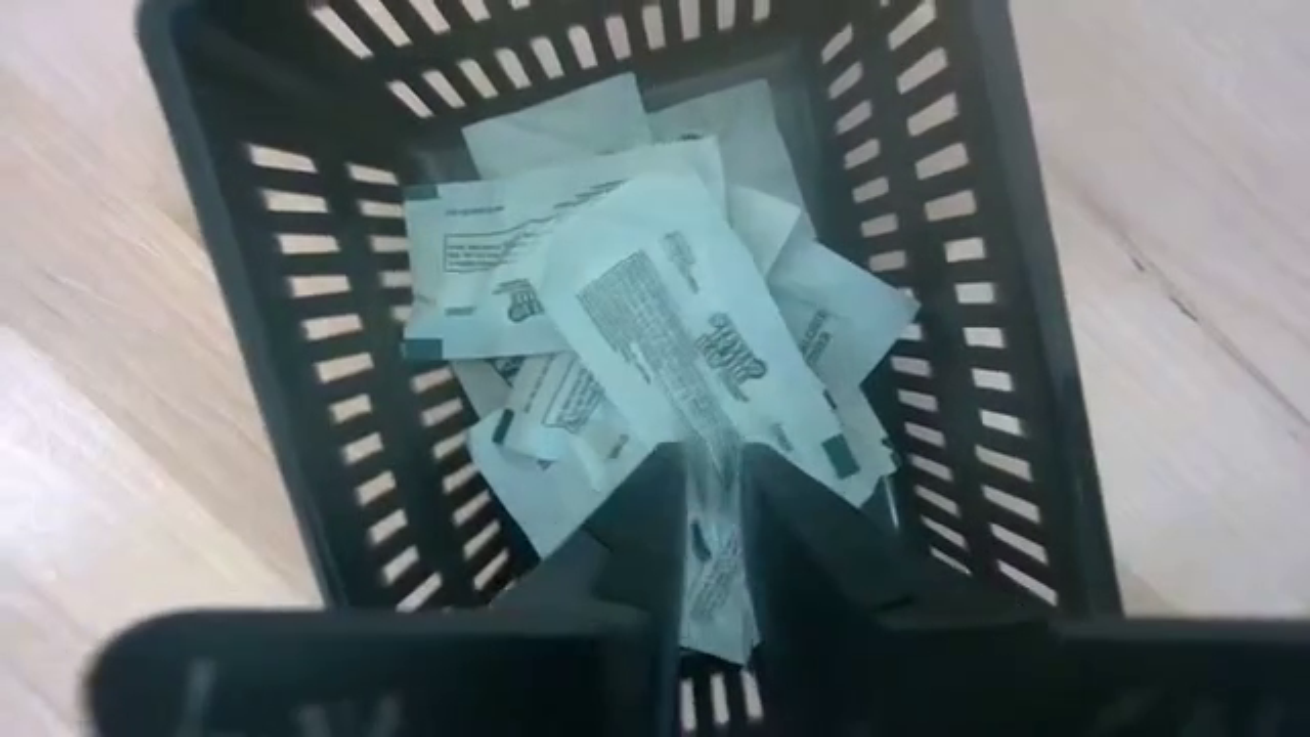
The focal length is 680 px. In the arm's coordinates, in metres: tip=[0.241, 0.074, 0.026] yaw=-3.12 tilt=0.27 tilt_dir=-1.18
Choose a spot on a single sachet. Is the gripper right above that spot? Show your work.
Single sachet: pixel (711, 482)
Going straight down, the gripper lands at: (717, 473)
Error right in the picture: about -0.001 m
Error up in the picture: about -0.002 m
Picture right, in the arm's axes = (cos(yaw), sin(yaw)) = (cos(-3.12), sin(-3.12)) = (-1.000, -0.022)
Picture up, in the arm's axes = (-sin(yaw), cos(yaw)) = (0.022, -1.000)
Move = error right * picture right + error up * picture up = -0.001 * (-1.000, -0.022) + (-0.002) * (0.022, -1.000) = (0.001, 0.002) m
New position = tip + move = (0.241, 0.074) + (0.001, 0.002) = (0.242, 0.076) m
Length of the move = sqrt(0.001^2 + 0.002^2) = 0.002 m
Lined up (within 0.02 m)? 0.002 < 0.02, so yes
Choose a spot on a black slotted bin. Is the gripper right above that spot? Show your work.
Black slotted bin: pixel (248, 330)
Going straight down, the gripper lands at: (717, 473)
Error right in the picture: about -0.067 m
Error up in the picture: about 0.024 m
Picture right, in the arm's axes = (cos(yaw), sin(yaw)) = (cos(-3.12), sin(-3.12)) = (-1.000, -0.022)
Picture up, in the arm's axes = (-sin(yaw), cos(yaw)) = (0.022, -1.000)
Move = error right * picture right + error up * picture up = -0.067 * (-1.000, -0.022) + 0.024 * (0.022, -1.000) = (0.068, -0.023) m
New position = tip + move = (0.241, 0.074) + (0.068, -0.023) = (0.309, 0.051) m
Length of the move = sqrt(0.068^2 + (-0.023)^2) = 0.072 m
Lined up (within 0.02 m)? 0.072 >= 0.02, so no
